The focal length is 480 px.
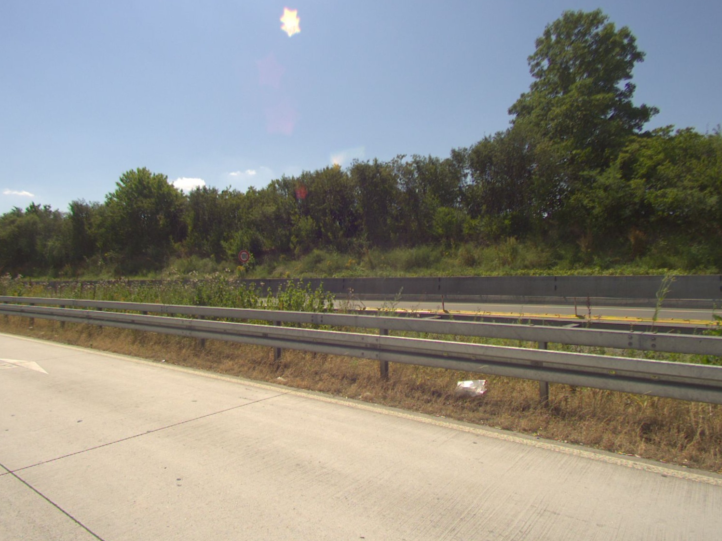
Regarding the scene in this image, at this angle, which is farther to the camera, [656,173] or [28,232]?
[28,232]

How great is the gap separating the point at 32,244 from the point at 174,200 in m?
19.4

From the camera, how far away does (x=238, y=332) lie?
776 centimetres

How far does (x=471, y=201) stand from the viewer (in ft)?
85.2

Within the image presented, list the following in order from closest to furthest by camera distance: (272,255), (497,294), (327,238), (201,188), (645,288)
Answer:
(645,288) < (497,294) < (327,238) < (272,255) < (201,188)

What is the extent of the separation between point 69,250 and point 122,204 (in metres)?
8.71

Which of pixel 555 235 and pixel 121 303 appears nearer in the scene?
pixel 121 303

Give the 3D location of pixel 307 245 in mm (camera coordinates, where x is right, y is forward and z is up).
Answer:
(-3341, 29626, 1479)

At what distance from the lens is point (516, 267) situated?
2118cm

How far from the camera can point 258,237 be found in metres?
31.6

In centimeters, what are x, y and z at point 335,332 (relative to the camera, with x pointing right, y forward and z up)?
(-44, 797, -100)

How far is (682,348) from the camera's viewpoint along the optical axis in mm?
4543

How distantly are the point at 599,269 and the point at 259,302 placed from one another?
14965 mm

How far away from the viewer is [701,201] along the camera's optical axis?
18.1m

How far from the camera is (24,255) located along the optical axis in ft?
152

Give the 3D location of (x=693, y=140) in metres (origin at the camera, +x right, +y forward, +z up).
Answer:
(13.21, 20.49, 5.03)

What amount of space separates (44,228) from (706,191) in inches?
2076

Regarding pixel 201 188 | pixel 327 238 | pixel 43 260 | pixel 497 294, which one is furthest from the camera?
pixel 43 260

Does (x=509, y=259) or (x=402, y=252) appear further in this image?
(x=402, y=252)

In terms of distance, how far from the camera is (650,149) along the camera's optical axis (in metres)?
23.8

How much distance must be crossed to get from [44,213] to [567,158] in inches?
1876

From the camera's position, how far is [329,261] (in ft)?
87.7

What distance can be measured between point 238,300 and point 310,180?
71.9 ft
